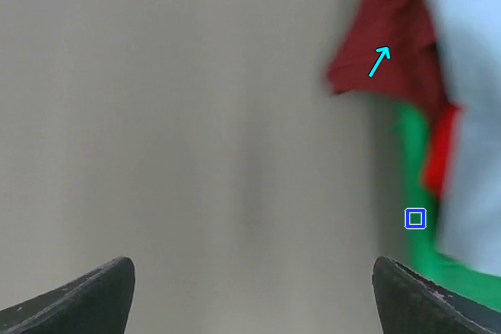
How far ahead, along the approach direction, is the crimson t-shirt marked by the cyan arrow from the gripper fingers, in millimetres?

182 millimetres

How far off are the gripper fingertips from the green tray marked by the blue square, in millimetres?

164 millimetres

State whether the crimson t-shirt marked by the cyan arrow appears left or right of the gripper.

right

